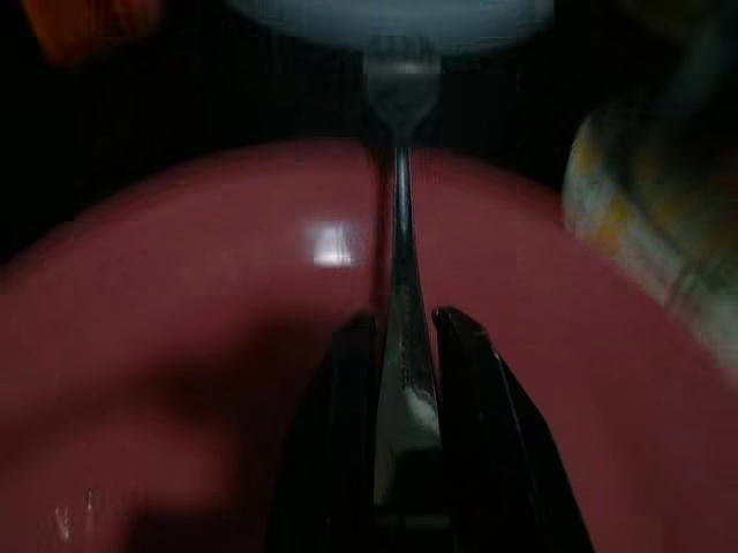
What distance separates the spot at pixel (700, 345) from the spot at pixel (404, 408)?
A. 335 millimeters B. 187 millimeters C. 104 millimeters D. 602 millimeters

C

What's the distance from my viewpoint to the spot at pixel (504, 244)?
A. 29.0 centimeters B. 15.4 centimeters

B

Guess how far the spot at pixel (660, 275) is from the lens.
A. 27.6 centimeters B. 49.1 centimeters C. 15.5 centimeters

C

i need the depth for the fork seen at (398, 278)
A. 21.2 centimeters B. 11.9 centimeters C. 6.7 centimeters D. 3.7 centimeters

B

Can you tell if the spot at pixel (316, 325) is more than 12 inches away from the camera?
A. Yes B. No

B

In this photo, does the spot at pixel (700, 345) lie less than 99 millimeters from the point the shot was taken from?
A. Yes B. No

B

